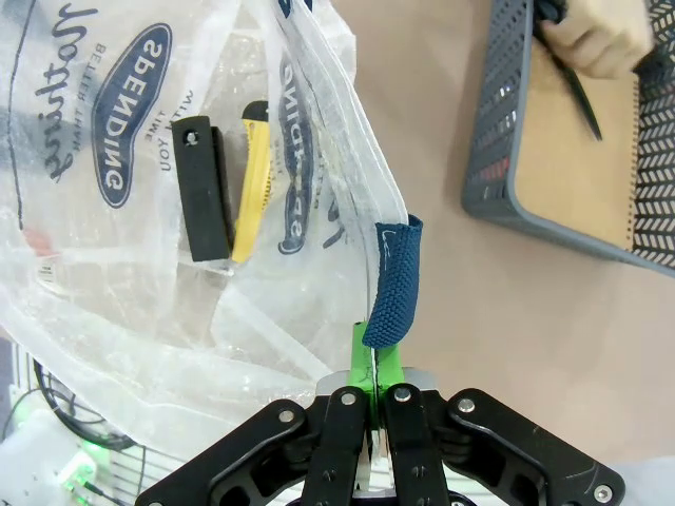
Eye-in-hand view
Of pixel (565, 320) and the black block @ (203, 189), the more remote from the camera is pixel (565, 320).
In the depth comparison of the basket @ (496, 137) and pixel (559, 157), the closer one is the basket @ (496, 137).
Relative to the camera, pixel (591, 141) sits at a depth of 35 cm.
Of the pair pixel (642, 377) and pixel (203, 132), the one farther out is pixel (642, 377).
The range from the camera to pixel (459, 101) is 34 cm.
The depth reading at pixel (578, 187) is 35 cm.
